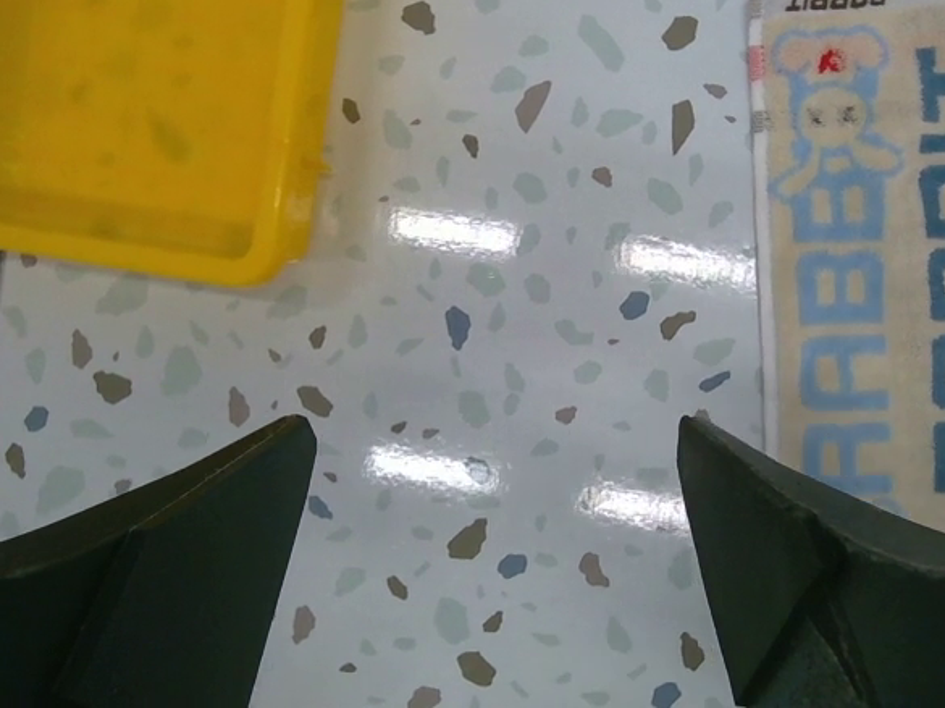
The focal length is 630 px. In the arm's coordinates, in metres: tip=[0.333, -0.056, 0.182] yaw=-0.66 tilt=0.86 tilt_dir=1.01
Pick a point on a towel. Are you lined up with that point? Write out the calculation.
Towel: pixel (892, 86)
Where the gripper would land, going straight down: (544, 377)
Offset right in the image ≈ 0.167 m
Offset up in the image ≈ 0.140 m
Image right, in the arm's axes = (cos(yaw), sin(yaw)) = (cos(-0.66), sin(-0.66)) = (0.790, -0.613)
Image up, in the arm's axes = (-sin(yaw), cos(yaw)) = (0.613, 0.790)
Move = offset right × image right + offset up × image up = 0.167 × (0.790, -0.613) + 0.140 × (0.613, 0.790) = (0.218, 0.008) m
Target = tip + move = (0.333, -0.056) + (0.218, 0.008) = (0.551, -0.048) m
Distance to move = √(0.218² + 0.008²) = 0.218 m
Lined up (within 0.02 m)? 0.218 ≥ 0.02, so no
